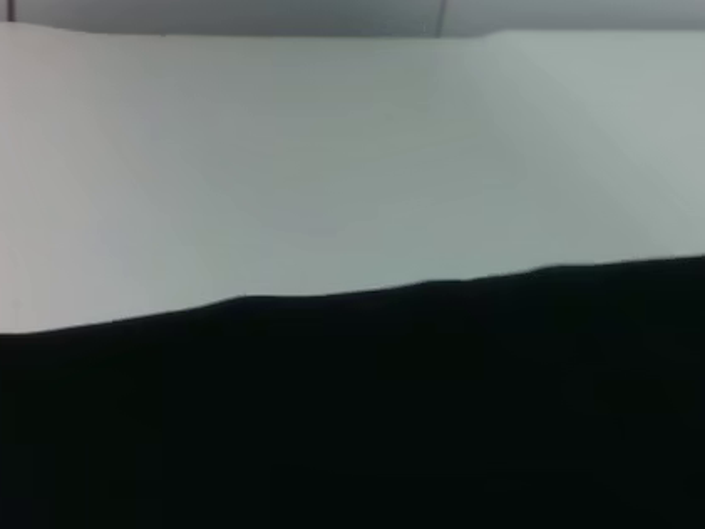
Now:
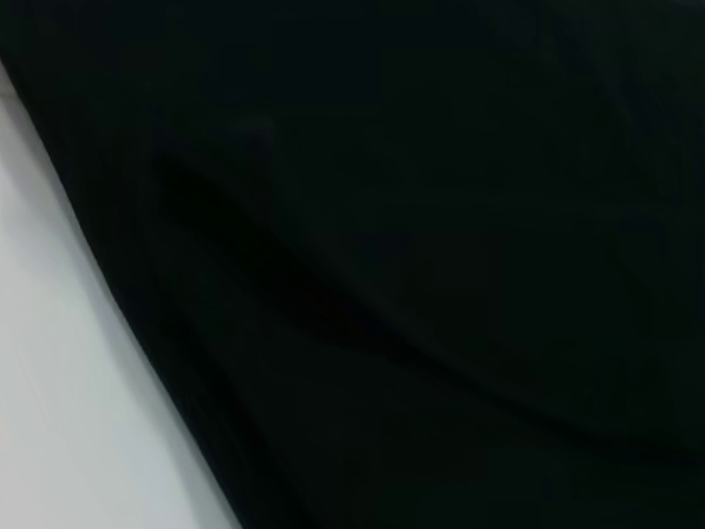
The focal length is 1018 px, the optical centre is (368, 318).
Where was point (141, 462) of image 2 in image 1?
out of view
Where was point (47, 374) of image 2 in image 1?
out of view
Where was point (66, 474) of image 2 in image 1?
out of view
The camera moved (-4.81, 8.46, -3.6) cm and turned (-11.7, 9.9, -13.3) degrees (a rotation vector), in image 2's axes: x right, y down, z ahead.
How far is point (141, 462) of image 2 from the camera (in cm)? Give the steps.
Match in image 1: out of view, so can't triangulate
Estimated depth ≈ 22.2 cm
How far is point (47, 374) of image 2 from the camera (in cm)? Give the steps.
Match in image 1: out of view, so can't triangulate
Estimated depth ≈ 22.9 cm
